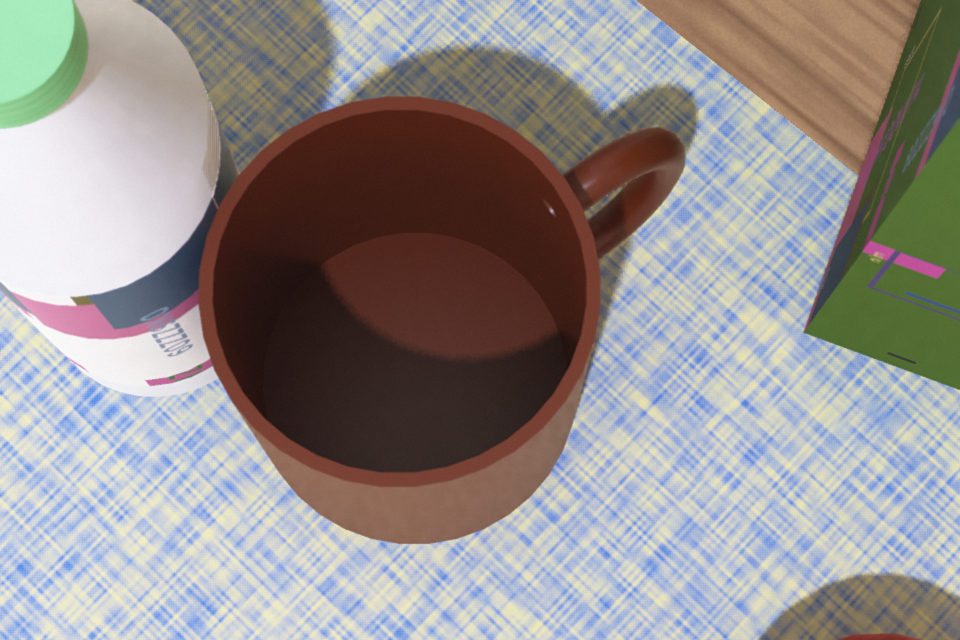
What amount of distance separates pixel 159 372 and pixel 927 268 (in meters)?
0.19

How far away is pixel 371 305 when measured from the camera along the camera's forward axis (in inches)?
20.63

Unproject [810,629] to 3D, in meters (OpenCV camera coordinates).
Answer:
(0.084, 0.079, 0.509)

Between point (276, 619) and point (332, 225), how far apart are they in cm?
10.2

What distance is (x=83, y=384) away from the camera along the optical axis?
0.52 metres

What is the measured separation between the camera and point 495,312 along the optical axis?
52.4cm

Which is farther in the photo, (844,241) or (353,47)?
(353,47)

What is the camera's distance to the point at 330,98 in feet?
1.77

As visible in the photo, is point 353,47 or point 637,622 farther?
point 353,47

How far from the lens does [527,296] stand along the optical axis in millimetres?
524

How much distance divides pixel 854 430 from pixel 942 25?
0.12 metres

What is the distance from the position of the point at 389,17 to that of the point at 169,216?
166 millimetres

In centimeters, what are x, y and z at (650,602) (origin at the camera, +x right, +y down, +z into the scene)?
(4.4, 7.2, 51.1)

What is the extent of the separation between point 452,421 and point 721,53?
126 millimetres

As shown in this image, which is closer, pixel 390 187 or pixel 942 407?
pixel 390 187

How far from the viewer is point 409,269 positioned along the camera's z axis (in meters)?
0.53

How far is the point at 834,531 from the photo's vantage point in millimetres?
515

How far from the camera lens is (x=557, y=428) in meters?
0.44

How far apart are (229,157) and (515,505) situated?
0.12 metres

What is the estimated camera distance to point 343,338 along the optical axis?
522 millimetres

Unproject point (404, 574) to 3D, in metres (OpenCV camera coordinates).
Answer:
(-0.019, 0.065, 0.512)
